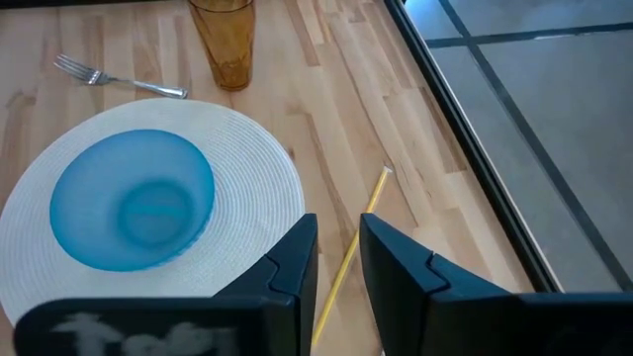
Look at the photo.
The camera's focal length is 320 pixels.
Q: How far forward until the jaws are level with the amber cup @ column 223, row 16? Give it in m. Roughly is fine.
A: 0.33 m
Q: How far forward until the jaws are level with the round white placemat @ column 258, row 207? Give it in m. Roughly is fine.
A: 0.30 m
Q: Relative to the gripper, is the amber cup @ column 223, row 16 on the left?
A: yes
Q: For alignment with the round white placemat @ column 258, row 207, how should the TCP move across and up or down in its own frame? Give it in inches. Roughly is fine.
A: left: 3 in, then down: 5 in
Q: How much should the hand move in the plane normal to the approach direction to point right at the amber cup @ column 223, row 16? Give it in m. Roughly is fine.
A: left: 0.12 m, then up: 0.10 m
